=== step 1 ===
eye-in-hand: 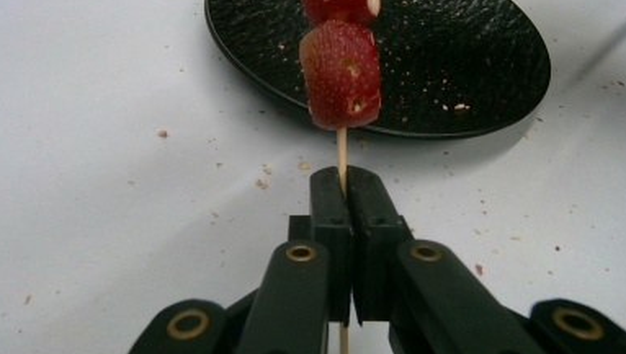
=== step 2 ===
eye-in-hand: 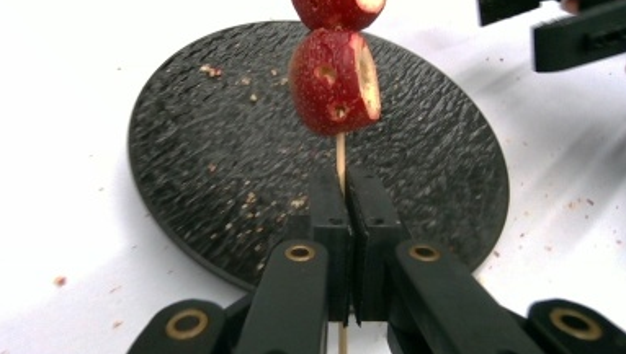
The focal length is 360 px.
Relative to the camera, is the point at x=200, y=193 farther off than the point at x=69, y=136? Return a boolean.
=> false
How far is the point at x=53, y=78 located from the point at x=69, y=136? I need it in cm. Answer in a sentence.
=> Measured point to point, the point at x=53, y=78 and the point at x=69, y=136 are 5.3 cm apart.
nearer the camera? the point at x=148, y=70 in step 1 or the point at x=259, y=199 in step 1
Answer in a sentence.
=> Looking at the point at x=148, y=70 in step 1 and the point at x=259, y=199 in step 1, what sits nearer the lens is the point at x=259, y=199 in step 1.
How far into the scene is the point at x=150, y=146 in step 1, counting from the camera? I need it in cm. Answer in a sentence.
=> The point at x=150, y=146 in step 1 sits 16.2 cm from the camera.
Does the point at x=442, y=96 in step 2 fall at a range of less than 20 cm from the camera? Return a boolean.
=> false
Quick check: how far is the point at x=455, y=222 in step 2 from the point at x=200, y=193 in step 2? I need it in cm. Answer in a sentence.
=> The distance of the point at x=455, y=222 in step 2 from the point at x=200, y=193 in step 2 is about 12.8 cm.
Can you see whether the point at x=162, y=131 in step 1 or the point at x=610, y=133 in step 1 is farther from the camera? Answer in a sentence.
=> Measured from the camera, the farther of the point at x=162, y=131 in step 1 and the point at x=610, y=133 in step 1 is the point at x=610, y=133 in step 1.
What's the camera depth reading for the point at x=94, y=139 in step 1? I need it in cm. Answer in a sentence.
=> The point at x=94, y=139 in step 1 lies at roughly 15.9 cm from the camera.
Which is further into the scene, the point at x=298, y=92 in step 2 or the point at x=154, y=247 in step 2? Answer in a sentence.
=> From the camera's viewpoint, the farther of the point at x=298, y=92 in step 2 and the point at x=154, y=247 in step 2 is the point at x=154, y=247 in step 2.
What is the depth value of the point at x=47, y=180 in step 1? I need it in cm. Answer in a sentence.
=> The distance between the lens and the point at x=47, y=180 in step 1 is 14.4 cm.
